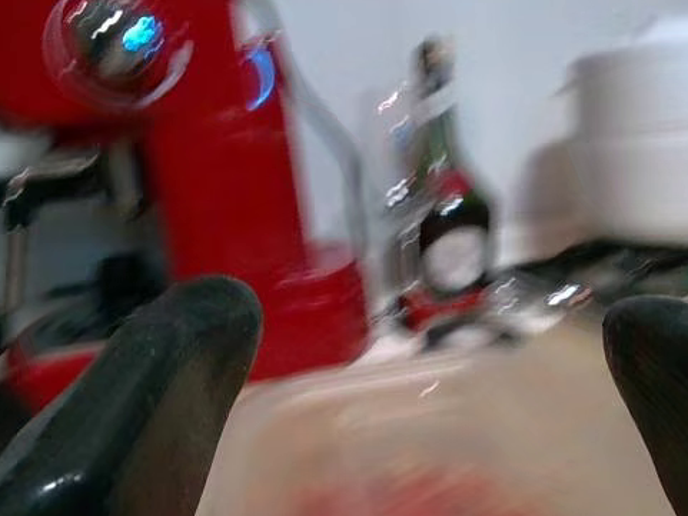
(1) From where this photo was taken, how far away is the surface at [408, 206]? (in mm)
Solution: Roughly 523 millimetres from the viewpoint.
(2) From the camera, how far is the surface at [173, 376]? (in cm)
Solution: Maybe 6.8 centimetres.
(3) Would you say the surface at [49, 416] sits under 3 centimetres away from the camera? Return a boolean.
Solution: false
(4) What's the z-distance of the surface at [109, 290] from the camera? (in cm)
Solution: Its depth is about 52.2 centimetres.
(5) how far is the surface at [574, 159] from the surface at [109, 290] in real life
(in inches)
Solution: Close to 17.5 inches.
